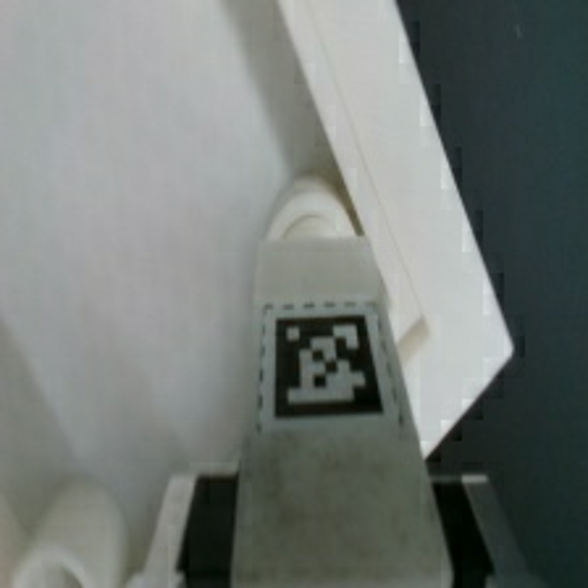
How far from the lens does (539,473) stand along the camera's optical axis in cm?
17.6

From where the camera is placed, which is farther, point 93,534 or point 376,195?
point 93,534

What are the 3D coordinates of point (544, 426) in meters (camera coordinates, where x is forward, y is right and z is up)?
(0.173, 0.102, -0.032)

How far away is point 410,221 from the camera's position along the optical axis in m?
0.131

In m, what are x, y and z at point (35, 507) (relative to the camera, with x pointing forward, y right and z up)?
(0.169, -0.107, -0.050)

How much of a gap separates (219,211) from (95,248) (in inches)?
1.85

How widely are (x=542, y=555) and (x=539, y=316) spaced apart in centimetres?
6.3

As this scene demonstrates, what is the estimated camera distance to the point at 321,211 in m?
0.138

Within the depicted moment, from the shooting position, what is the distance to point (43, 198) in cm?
15.3

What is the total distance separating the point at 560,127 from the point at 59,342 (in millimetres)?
196

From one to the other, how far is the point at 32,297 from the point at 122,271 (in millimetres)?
35

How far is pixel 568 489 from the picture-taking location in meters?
0.178

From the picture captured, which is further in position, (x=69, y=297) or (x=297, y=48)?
(x=69, y=297)

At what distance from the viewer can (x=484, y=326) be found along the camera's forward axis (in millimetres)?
136

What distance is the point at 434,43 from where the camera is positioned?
15.0cm

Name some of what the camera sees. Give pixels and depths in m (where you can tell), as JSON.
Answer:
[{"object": "round boss", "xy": [316, 206], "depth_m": 0.139}, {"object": "leg", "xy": [321, 368]}]

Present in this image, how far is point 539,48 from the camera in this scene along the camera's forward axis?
5.96 inches

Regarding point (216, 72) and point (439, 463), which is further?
point (439, 463)
